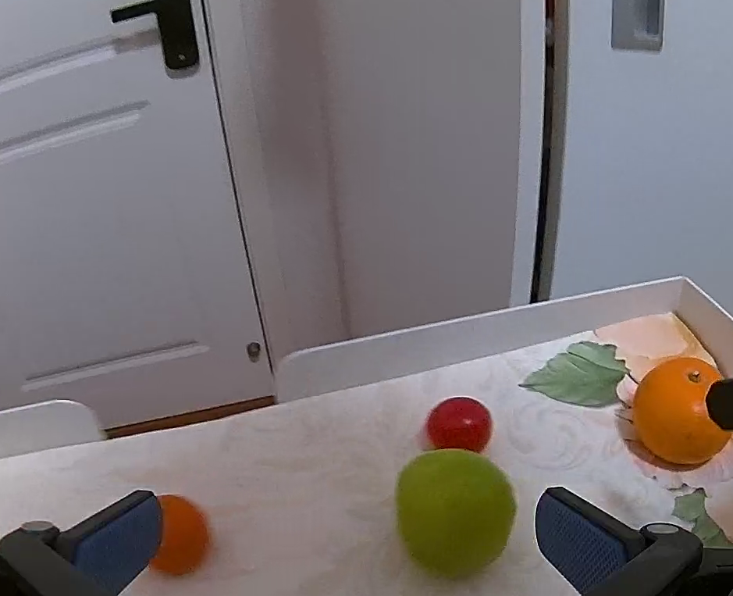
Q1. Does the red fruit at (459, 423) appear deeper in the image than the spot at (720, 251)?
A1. Nope

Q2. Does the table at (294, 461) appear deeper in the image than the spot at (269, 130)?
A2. Nope

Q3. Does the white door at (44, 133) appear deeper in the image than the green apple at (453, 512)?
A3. Yep

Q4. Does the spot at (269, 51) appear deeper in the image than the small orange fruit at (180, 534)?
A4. Yep

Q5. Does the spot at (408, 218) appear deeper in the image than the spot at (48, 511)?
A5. Yep

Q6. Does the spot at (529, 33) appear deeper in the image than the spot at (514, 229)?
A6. Nope

